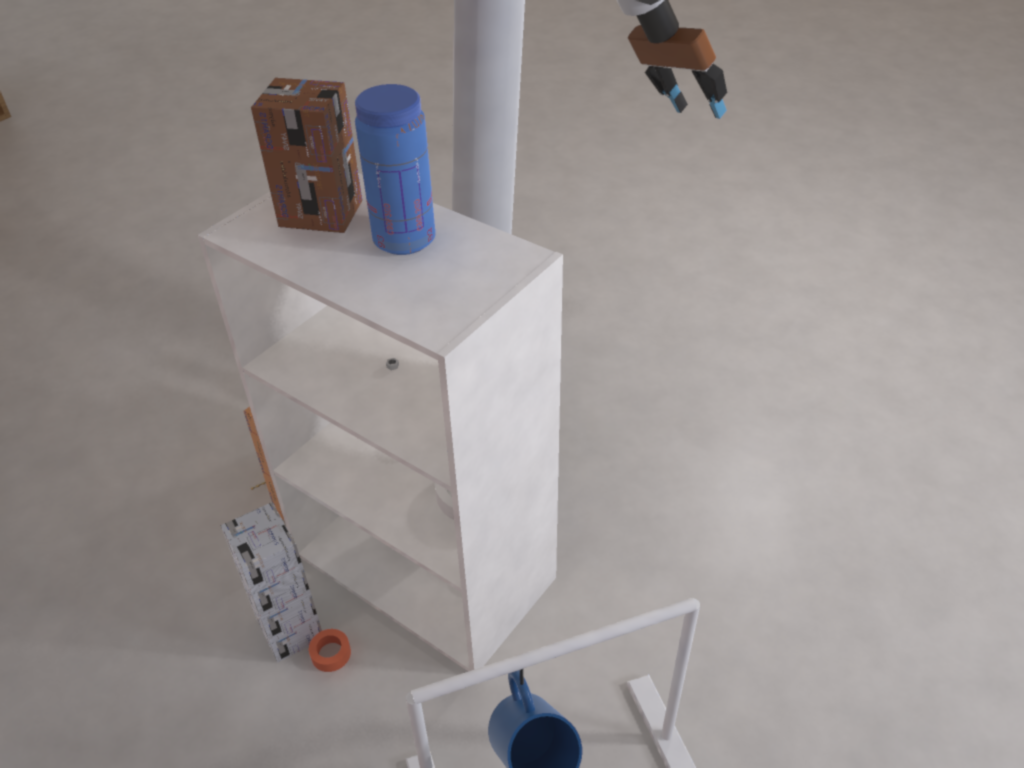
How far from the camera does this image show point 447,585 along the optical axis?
126.6 centimetres

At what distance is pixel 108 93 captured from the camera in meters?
2.374

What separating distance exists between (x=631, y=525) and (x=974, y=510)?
50.1 cm

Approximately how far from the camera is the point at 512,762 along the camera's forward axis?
955mm

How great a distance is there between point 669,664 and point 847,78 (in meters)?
1.751

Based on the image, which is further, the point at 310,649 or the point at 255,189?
the point at 255,189

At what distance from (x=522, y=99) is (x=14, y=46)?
1.468 m

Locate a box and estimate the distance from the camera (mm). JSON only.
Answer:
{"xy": [308, 153], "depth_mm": 881}

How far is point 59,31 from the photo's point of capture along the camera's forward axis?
8.739ft

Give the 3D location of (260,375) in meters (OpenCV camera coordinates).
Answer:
(-0.285, -0.010, 1.052)

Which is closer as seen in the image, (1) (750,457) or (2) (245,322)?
(2) (245,322)

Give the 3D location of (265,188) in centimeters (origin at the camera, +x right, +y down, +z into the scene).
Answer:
(-53.9, -42.8, 202.8)

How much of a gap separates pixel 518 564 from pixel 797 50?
189.0 cm

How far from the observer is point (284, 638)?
1.173 metres

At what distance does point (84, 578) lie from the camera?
129.6cm

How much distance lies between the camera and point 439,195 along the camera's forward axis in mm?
1993

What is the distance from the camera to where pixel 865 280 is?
1748mm

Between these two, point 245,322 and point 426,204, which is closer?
point 426,204
